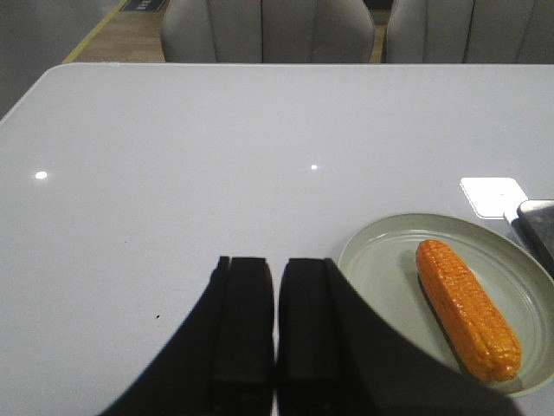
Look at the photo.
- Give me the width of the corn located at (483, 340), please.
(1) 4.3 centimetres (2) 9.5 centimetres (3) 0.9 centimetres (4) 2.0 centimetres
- 1
